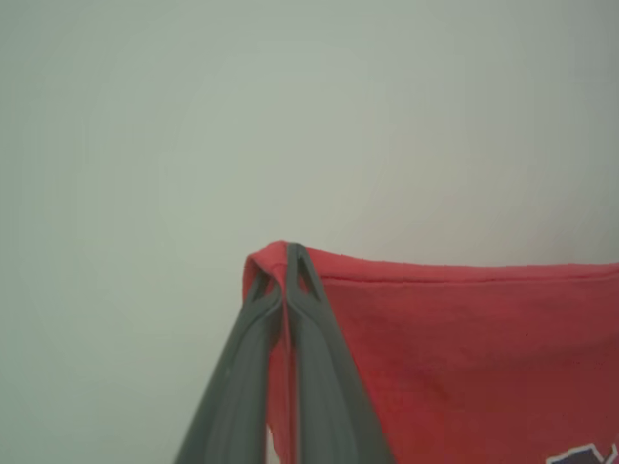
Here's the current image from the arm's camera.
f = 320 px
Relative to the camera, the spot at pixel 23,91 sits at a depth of 25.2 cm.
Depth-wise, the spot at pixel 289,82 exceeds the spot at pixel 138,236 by 5.9 cm.
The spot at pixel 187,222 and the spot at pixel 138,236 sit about 3.8 cm from each other.
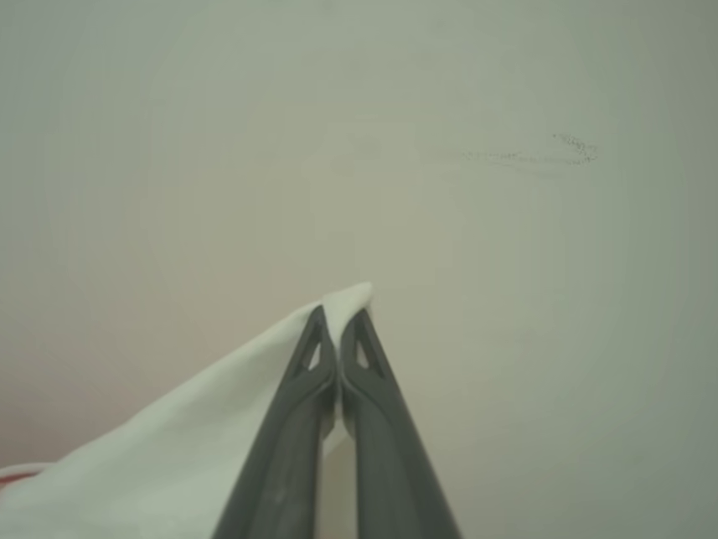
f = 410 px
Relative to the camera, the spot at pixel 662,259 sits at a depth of 28.2 cm.
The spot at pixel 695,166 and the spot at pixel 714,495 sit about 22.1 cm from each other.
